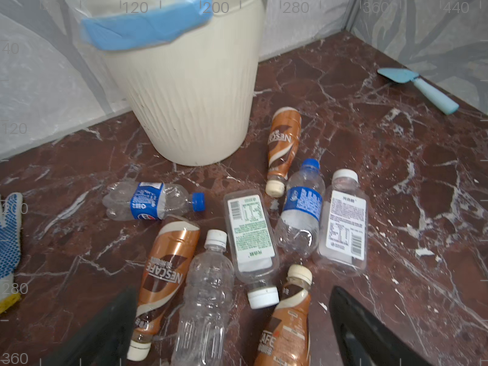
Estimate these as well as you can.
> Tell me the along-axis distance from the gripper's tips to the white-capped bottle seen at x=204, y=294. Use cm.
approx. 10.5 cm
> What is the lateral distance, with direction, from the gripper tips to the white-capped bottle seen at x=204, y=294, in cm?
left by 3.3 cm
